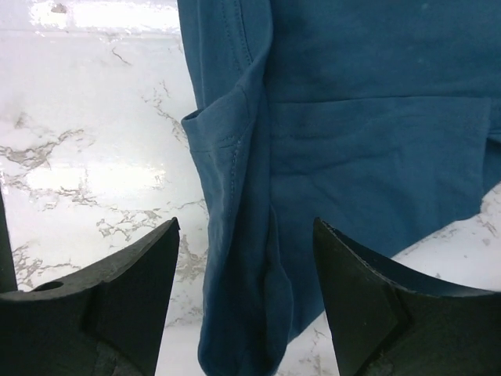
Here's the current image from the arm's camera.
Measured sideways from the fingers, the position of the navy cloth seen at (x=350, y=113) is 7 cm right.
Depth-wise, along the approach, the navy cloth seen at (x=350, y=113) lies in front of the fingers by 8 cm.
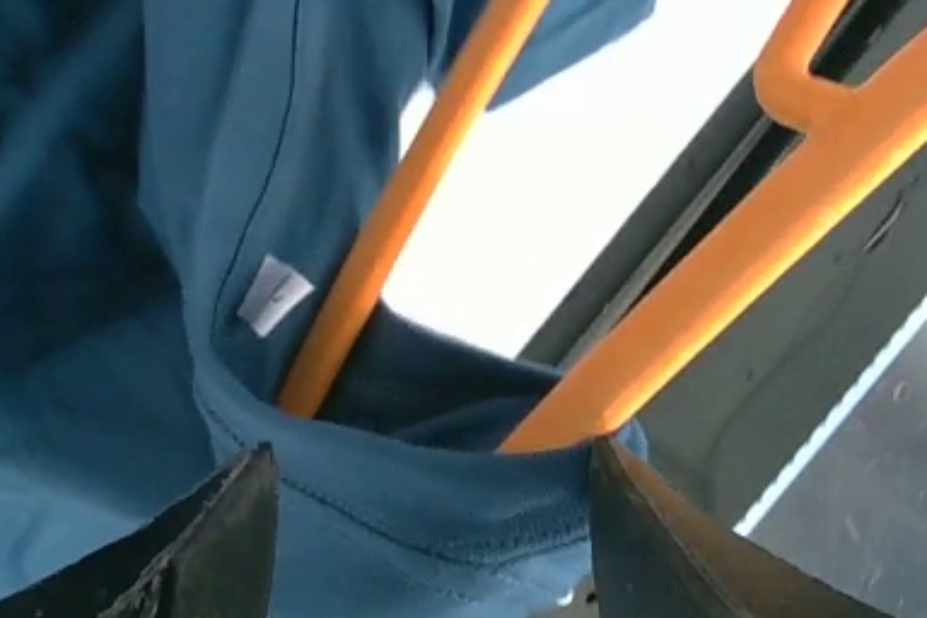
Measured sideways from the fingers, the position of the navy cloth seen at (x=37, y=47) is 9 cm left.
Depth-wise, along the approach, the navy cloth seen at (x=37, y=47) lies in front of the fingers by 12 cm.
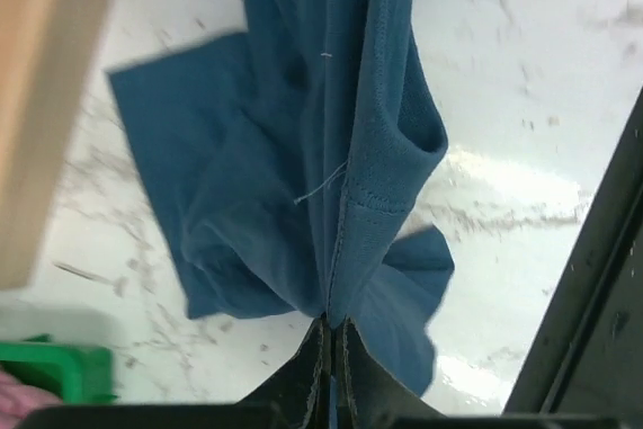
Measured sideways from the fingers, the position of the pink garment seen at (x=3, y=400) is 24 cm left.
Depth-wise, along the approach, the pink garment seen at (x=3, y=400) lies in front of the fingers by 5 cm.
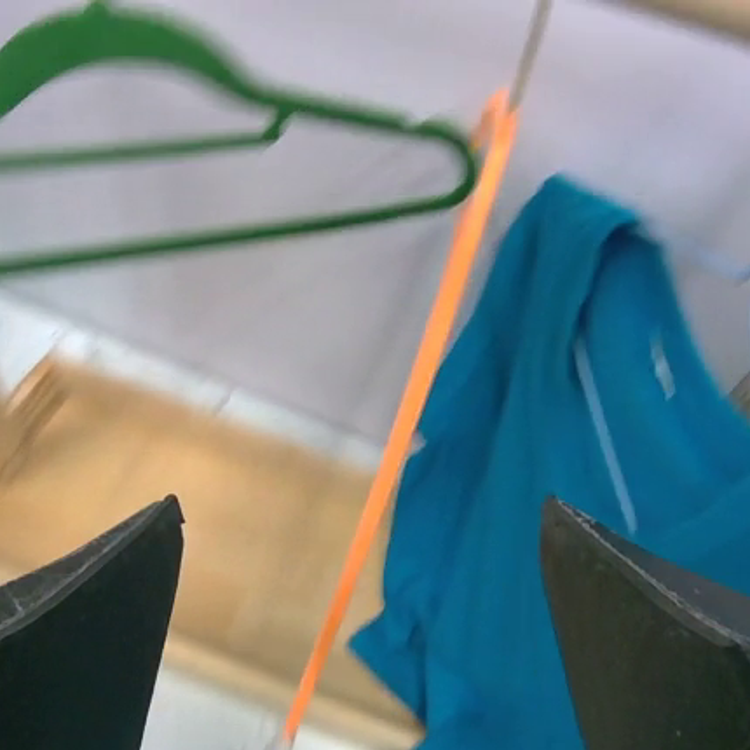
Measured sideways from the fingers, the position of the cloth seen at (x=461, y=640) is 8 cm right.
Depth-wise, along the approach, the cloth seen at (x=461, y=640) lies in front of the fingers by 13 cm.
